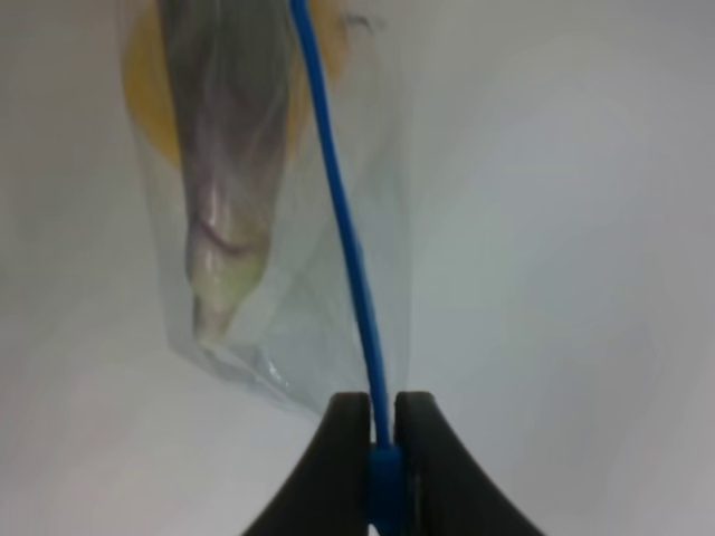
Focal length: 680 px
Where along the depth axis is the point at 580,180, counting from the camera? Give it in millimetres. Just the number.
401
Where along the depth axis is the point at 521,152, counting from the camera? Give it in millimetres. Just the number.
388
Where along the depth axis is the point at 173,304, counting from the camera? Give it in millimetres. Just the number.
345
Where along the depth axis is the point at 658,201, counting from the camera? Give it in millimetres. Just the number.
422
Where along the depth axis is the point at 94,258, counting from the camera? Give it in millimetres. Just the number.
336
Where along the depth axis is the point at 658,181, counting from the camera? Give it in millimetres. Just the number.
419
